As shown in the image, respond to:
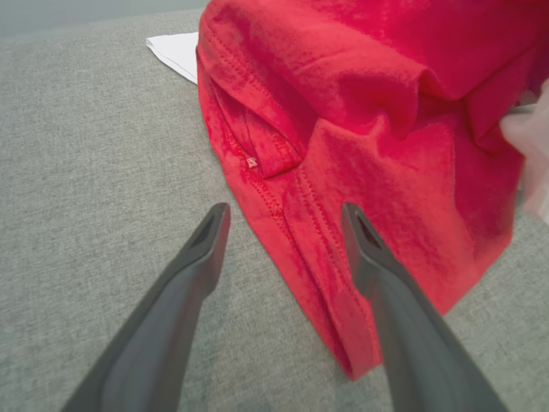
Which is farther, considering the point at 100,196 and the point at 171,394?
the point at 100,196

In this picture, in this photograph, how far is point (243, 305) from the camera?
0.374 feet

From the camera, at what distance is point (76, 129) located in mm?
158

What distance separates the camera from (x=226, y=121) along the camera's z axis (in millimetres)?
153

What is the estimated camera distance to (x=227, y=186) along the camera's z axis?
143 millimetres

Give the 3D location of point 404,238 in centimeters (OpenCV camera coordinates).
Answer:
(5.4, 1.4, 11.7)

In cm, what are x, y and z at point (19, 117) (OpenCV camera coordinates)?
(-15.5, -5.4, 16.1)

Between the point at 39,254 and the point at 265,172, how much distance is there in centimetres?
10.6

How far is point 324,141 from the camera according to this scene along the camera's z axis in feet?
0.409

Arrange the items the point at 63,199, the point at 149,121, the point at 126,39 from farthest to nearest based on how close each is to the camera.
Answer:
the point at 126,39
the point at 149,121
the point at 63,199

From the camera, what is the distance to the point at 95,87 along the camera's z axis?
181mm

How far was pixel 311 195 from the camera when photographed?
0.414 ft

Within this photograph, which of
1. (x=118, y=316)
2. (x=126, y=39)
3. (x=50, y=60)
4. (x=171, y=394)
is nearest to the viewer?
(x=171, y=394)

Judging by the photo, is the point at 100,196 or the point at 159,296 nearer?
the point at 159,296

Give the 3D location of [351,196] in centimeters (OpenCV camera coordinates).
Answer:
(3.3, -0.4, 12.1)

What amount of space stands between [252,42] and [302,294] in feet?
0.399

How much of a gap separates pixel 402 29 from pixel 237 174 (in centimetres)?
10.1

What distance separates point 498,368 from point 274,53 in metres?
0.168

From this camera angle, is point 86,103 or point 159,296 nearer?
point 159,296

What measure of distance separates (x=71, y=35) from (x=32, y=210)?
18.8cm

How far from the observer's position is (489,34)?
0.108 meters

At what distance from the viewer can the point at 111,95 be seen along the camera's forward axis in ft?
0.580
